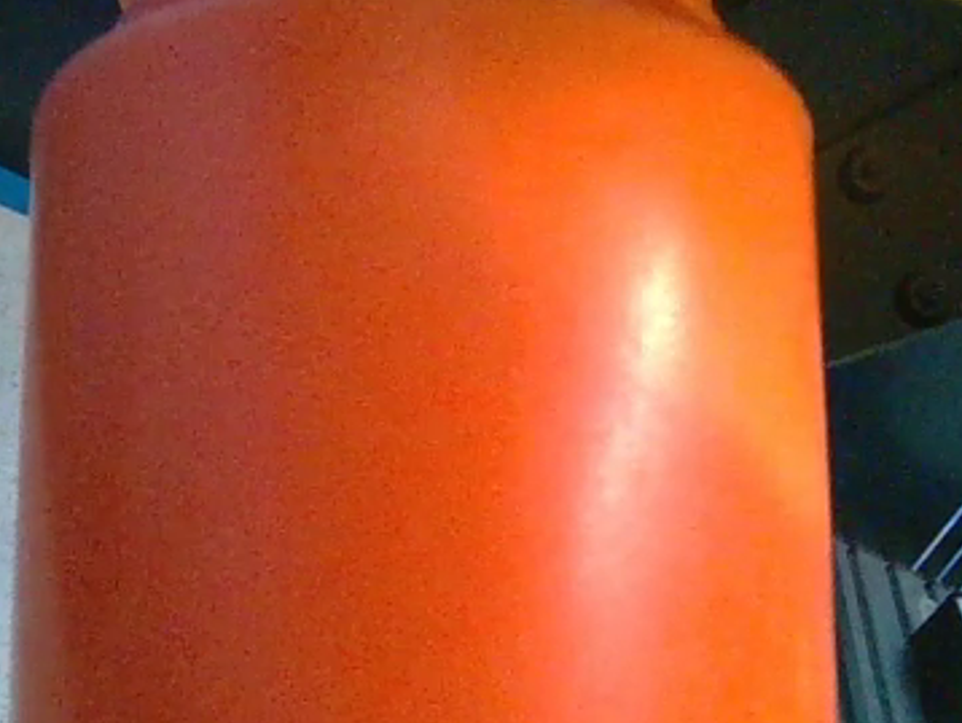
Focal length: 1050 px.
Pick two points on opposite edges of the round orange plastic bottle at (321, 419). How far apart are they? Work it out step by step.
Physical span ≈ 5.0 cm
Edges: (25, 419), (823, 419)
Span in pixels = 823 − 25 = 798 px
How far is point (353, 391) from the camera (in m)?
0.054
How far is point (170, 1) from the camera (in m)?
0.063
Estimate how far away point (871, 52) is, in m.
0.111
